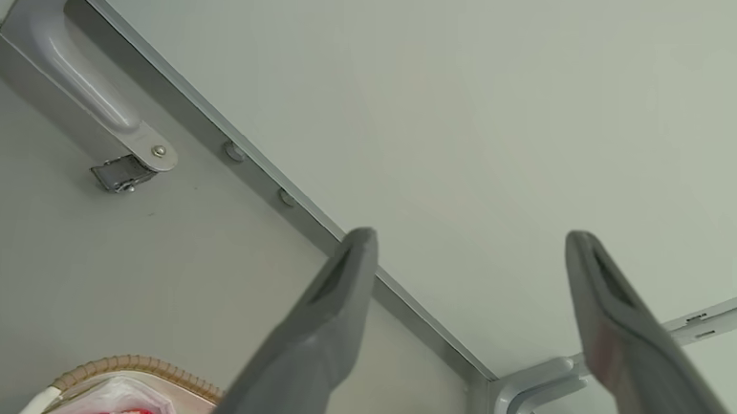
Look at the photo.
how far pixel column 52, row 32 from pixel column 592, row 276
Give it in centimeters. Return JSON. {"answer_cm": 60.1}
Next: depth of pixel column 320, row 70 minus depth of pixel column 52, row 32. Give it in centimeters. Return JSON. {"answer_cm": 9.4}
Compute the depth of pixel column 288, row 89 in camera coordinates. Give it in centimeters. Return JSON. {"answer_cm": 64.5}
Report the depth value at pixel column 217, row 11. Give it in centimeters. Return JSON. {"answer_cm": 60.5}
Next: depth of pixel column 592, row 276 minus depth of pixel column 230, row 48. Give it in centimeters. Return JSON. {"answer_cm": -54.8}
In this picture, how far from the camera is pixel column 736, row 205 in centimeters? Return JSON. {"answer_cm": 58.3}
